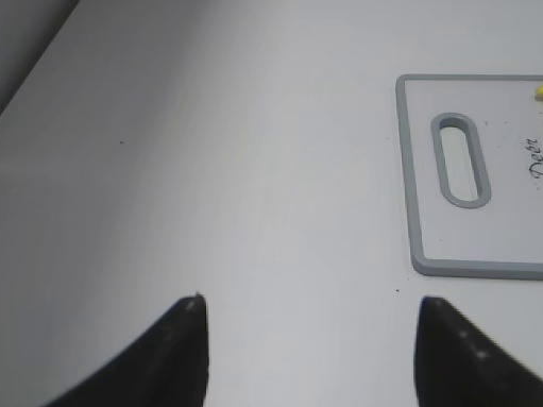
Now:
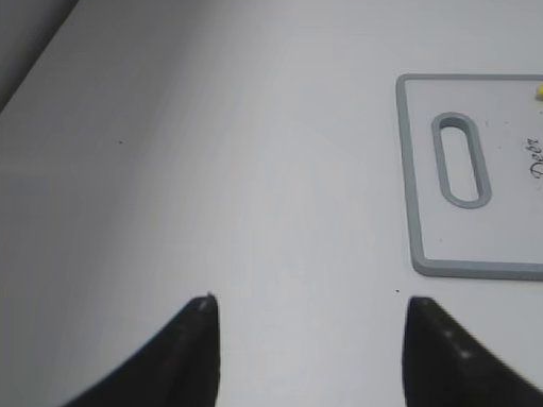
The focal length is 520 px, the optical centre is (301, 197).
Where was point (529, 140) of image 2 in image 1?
[529, 140]
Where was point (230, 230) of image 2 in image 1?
[230, 229]
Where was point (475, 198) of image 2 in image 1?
[475, 197]
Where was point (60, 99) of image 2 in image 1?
[60, 99]
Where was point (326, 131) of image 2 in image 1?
[326, 131]
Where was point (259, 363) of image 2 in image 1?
[260, 363]
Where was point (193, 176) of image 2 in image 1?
[194, 176]
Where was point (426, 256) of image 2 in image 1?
[426, 256]
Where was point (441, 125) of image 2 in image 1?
[440, 126]
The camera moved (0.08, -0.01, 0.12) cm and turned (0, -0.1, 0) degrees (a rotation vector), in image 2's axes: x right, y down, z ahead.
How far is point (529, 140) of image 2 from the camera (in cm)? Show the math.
Match in image 1: (529, 140)
Lens distortion: small
With the camera's turn undone = (529, 140) rotated by (0, 0.1, 0) degrees = (530, 140)
Shift in x = 530 - 529 = 1 px, too small to triangulate
Depth by eye ~ 46.2 cm
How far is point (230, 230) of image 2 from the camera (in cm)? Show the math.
Match in image 1: (230, 229)
Lens distortion: small
With the camera's turn undone = (230, 229) rotated by (0, 0.1, 0) degrees = (231, 229)
Shift in x = 231 - 230 = 1 px, too small to triangulate
Depth by eye ~ 41.5 cm
